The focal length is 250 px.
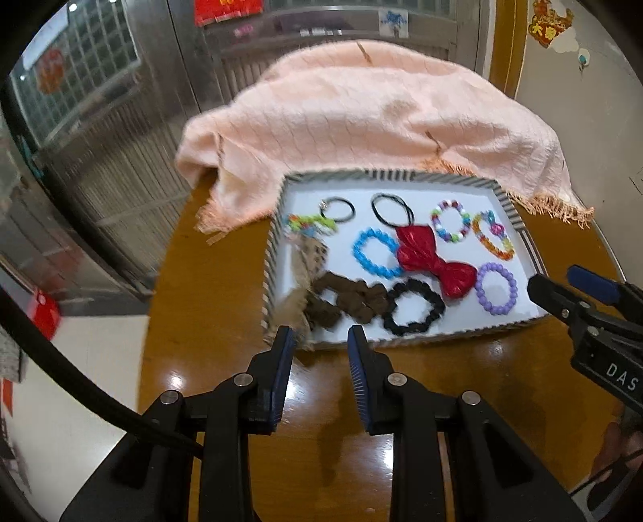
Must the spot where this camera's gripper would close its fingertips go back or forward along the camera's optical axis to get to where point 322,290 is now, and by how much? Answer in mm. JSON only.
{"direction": "forward", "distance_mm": 113}

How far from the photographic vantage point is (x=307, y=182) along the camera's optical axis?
1.084 feet

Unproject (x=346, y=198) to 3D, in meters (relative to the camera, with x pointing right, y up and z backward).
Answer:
(0.035, 0.100, -0.334)

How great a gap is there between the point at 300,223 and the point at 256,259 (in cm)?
7.1

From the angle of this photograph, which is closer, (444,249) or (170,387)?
(170,387)

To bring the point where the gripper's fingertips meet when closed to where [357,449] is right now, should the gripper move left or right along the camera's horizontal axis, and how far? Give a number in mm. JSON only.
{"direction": "right", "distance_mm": 32}

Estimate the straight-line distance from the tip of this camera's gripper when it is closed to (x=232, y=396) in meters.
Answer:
0.07

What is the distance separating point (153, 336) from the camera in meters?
0.25

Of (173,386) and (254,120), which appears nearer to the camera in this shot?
(173,386)

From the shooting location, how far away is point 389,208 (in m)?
0.32

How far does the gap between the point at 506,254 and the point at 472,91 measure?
0.33 meters

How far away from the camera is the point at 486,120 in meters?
0.28

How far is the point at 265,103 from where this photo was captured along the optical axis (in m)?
0.30

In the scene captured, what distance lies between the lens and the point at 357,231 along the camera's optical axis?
303mm

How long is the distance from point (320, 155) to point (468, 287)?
290 millimetres

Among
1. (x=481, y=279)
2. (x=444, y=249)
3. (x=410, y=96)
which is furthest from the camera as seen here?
(x=410, y=96)

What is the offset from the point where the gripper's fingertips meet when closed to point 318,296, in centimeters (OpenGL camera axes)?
(-0.3, 0.8, -11.3)

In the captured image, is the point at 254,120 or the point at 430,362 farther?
the point at 254,120

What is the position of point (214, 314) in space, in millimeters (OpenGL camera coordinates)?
(-123, -52, -263)

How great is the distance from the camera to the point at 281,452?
18.0cm

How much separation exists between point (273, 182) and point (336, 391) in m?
0.31

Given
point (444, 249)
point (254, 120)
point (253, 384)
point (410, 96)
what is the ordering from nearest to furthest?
1. point (253, 384)
2. point (444, 249)
3. point (254, 120)
4. point (410, 96)

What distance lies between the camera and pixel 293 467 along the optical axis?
17.1 cm

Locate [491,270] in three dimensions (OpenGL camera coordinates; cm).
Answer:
(21.4, -0.2, -25.9)

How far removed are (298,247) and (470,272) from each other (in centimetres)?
19.5

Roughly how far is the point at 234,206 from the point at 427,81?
0.43 m

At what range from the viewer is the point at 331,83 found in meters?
0.34
